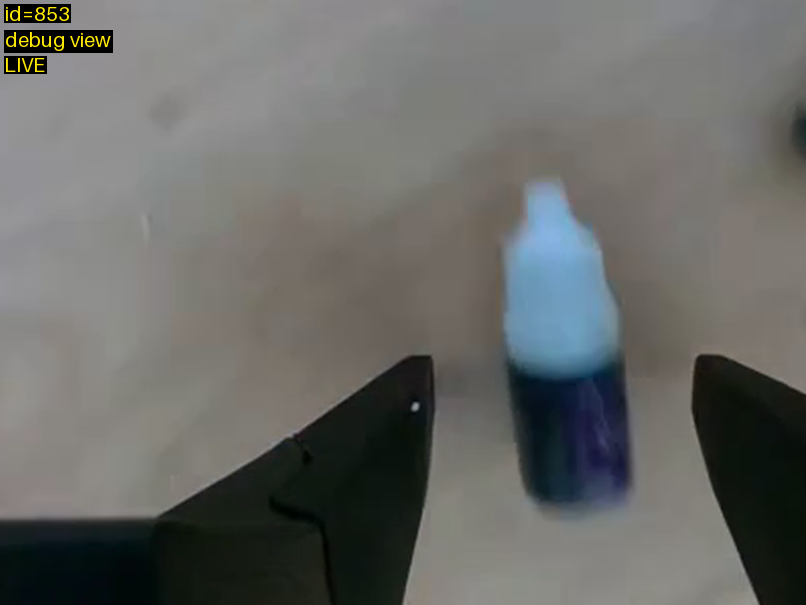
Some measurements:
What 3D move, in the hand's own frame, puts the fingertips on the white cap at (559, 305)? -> To get to the white cap at (559, 305): 0.1 centimeters left, 1.5 centimeters up and 0.4 centimeters back.
